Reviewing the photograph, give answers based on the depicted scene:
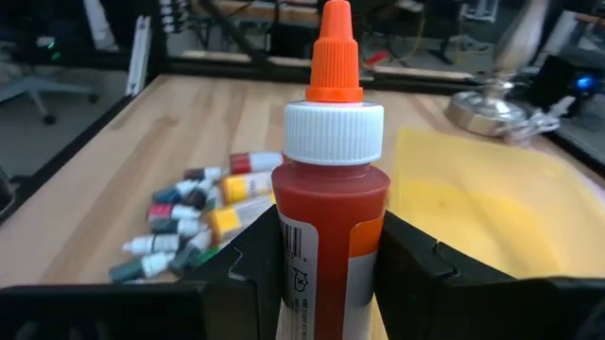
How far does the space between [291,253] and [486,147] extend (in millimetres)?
354

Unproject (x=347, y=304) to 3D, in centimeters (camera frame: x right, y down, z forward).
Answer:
(1.3, 3.8, 8.5)

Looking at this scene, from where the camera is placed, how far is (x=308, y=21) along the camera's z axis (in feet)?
4.897

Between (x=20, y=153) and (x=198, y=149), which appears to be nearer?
(x=198, y=149)

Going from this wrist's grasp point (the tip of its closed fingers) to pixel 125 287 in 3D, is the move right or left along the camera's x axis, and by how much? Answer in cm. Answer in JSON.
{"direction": "left", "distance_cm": 3.1}

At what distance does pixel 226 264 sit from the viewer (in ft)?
0.211

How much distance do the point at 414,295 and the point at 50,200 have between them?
366mm

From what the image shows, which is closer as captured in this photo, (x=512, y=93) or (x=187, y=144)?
(x=187, y=144)

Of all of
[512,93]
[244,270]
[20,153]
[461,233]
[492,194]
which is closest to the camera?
[244,270]

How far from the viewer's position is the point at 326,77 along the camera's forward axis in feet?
0.255

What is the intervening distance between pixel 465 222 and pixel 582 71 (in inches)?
131.70

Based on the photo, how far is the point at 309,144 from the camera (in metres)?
0.077

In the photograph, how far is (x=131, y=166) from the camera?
0.365m

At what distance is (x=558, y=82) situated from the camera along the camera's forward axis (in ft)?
9.073

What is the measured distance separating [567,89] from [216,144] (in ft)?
11.366

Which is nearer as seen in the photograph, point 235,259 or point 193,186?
point 235,259

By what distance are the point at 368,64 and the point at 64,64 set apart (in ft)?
2.063

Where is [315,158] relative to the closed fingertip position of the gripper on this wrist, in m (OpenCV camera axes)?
(-0.007, -0.021, -0.032)

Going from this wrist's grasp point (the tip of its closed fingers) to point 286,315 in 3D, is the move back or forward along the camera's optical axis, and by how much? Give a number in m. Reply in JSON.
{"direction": "back", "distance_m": 0.018}

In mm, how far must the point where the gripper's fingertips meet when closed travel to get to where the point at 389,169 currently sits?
322

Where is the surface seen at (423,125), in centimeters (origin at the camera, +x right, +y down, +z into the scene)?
(21.9, -7.5, 54.1)

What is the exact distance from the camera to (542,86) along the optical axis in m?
2.898

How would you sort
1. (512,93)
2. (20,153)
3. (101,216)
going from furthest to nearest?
(20,153), (512,93), (101,216)

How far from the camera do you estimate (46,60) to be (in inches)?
23.96

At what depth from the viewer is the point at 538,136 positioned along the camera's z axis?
0.537 meters

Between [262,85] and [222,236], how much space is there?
0.432 metres

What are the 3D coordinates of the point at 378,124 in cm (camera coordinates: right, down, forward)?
(2.0, -1.1, 7.9)
